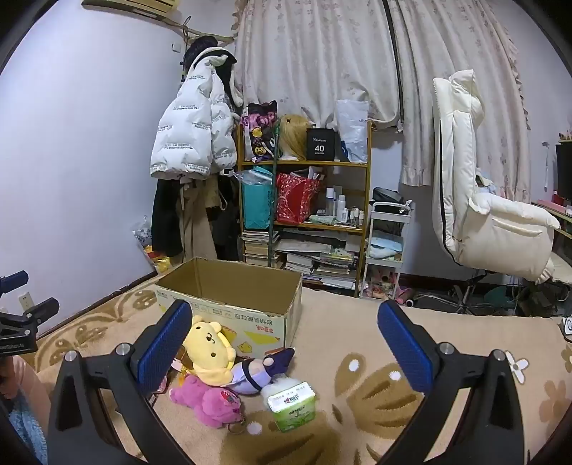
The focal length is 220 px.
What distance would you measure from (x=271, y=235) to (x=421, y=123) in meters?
1.013

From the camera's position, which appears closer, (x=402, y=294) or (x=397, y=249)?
(x=397, y=249)

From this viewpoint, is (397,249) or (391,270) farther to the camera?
(391,270)

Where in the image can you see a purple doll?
(257, 372)

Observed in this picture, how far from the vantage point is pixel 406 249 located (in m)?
1.257

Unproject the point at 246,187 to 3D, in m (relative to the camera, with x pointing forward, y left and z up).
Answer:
(1.103, 0.196, 0.257)

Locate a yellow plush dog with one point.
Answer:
[209,349]

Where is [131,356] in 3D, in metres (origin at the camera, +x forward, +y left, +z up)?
(0.056, 0.055, -0.042)

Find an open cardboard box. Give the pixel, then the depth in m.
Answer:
(229, 297), 0.476 m

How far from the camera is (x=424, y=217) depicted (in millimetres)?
1146

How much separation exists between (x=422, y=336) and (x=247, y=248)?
4.021 feet

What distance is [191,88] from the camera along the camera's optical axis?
852 millimetres

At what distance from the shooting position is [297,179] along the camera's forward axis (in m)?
1.079

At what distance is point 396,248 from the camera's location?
1.006m

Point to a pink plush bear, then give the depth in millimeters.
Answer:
[215, 404], 208 millimeters

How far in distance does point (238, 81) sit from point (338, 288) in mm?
1438

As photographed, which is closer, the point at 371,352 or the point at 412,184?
the point at 371,352

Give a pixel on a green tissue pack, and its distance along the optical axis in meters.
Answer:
[293, 406], 0.195 meters

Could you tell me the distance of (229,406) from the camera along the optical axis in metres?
0.211

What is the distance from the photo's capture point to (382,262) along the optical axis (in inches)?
39.89

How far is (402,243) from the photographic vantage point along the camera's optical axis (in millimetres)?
1055

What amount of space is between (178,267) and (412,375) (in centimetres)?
43.5
